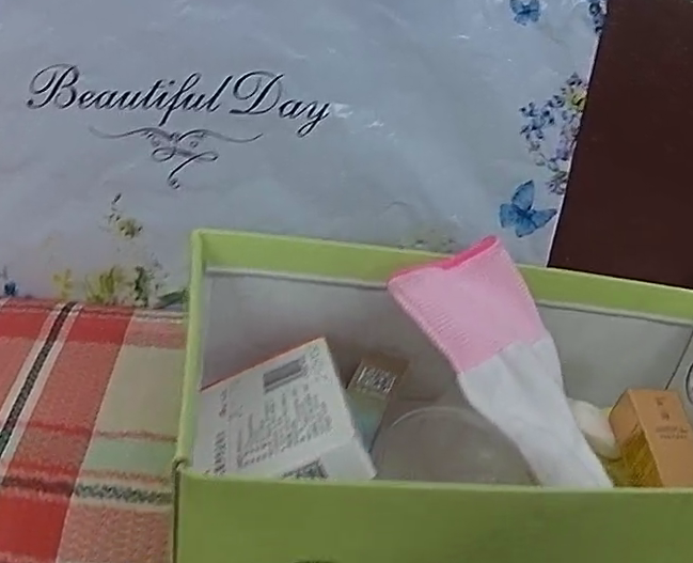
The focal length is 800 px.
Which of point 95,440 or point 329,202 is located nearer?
point 95,440

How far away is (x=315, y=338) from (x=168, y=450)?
88 mm

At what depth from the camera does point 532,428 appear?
31.1 cm

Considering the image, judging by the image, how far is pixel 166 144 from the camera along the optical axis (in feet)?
1.49

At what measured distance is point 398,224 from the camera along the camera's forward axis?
0.49 m

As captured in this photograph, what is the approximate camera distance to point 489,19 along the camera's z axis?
44.0 centimetres

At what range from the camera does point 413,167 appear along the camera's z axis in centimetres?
47.5

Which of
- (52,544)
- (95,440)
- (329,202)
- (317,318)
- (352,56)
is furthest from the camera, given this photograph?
(329,202)

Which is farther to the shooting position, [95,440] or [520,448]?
[95,440]

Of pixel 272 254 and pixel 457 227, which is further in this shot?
pixel 457 227

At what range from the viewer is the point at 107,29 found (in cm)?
41.8

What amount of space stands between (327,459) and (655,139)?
33.1cm

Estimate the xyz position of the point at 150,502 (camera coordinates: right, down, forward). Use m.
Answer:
(-0.086, 0.095, 0.328)

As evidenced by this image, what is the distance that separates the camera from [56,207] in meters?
0.46

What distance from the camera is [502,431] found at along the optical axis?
0.31 metres

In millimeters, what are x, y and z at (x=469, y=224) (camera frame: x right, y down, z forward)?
(77, -36, 495)

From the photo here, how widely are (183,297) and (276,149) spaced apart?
114 mm

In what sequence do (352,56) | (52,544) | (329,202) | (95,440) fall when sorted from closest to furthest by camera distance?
1. (52,544)
2. (95,440)
3. (352,56)
4. (329,202)

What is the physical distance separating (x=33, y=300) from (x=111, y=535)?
0.22m

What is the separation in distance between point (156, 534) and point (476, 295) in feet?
0.57

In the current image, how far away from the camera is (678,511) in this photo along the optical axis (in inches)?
10.25

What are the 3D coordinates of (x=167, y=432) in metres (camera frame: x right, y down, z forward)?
(-0.087, 0.071, 0.371)

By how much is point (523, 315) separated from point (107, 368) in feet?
0.72
